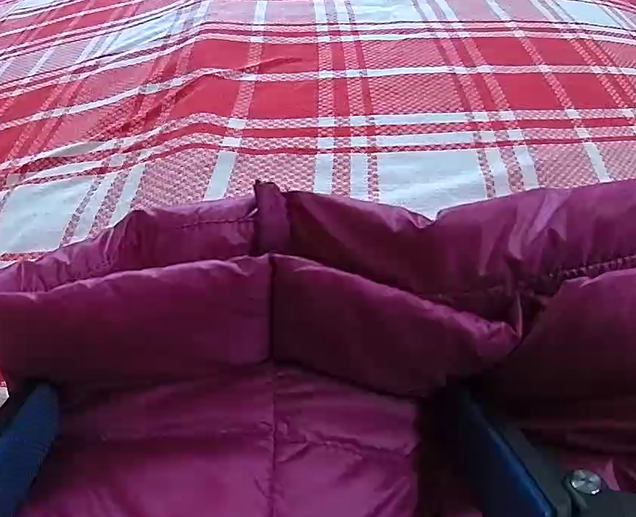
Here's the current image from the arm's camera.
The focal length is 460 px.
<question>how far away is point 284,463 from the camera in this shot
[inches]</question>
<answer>The depth is 4.0 inches.</answer>
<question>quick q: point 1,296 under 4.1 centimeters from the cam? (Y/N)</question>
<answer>N</answer>
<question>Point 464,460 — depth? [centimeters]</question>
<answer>10.0 centimeters from the camera.</answer>
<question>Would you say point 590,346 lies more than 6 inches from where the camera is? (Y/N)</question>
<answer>N</answer>
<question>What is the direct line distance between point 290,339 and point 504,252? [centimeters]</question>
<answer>It comes to 5.7 centimeters.</answer>
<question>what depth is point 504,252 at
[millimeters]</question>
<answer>About 106 millimeters from the camera.</answer>
